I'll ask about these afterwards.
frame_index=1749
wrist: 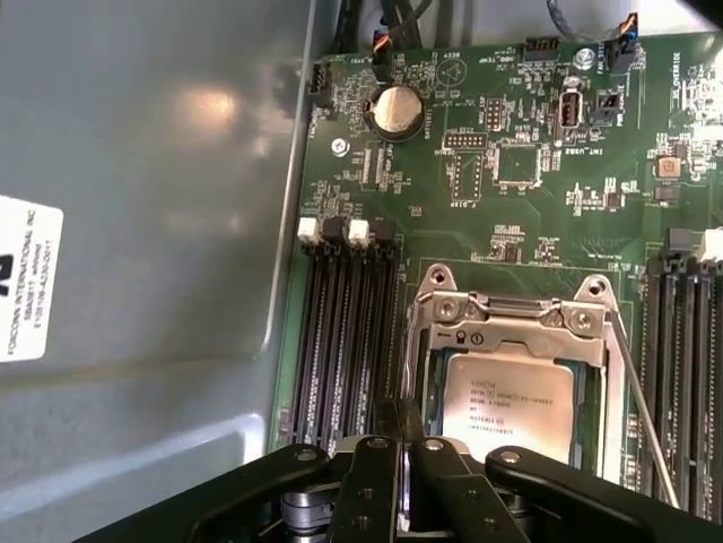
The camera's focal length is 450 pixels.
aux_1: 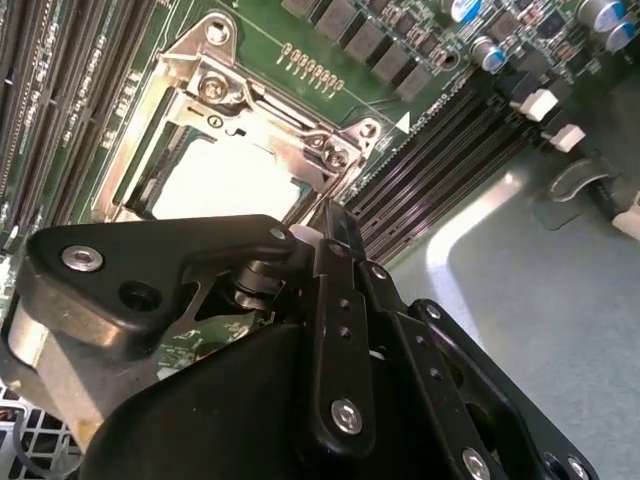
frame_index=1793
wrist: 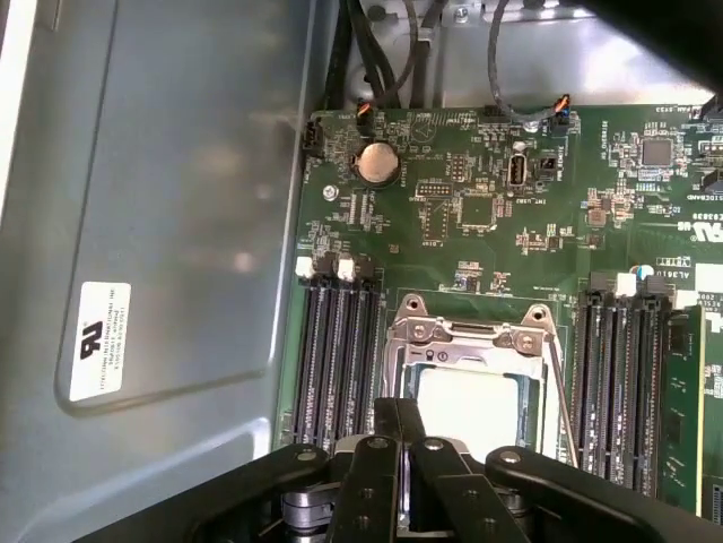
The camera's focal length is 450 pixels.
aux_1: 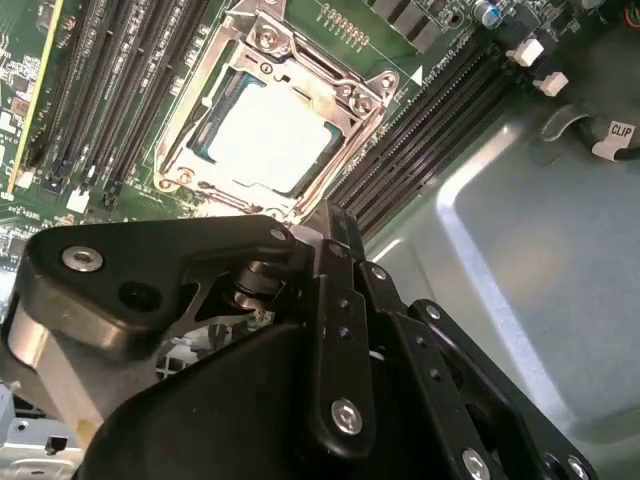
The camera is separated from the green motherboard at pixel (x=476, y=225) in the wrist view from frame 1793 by 21 centimetres.
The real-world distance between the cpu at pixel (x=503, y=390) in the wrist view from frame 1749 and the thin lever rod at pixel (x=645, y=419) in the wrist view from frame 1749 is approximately 5 centimetres.
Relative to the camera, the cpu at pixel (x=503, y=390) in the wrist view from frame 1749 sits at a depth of 15 centimetres.
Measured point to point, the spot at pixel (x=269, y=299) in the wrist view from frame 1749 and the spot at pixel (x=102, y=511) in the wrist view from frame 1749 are 9 centimetres apart.
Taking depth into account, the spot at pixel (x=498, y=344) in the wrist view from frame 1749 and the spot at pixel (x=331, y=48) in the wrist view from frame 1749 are 15 centimetres apart.
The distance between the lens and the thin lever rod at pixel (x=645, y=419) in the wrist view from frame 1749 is 15 centimetres.
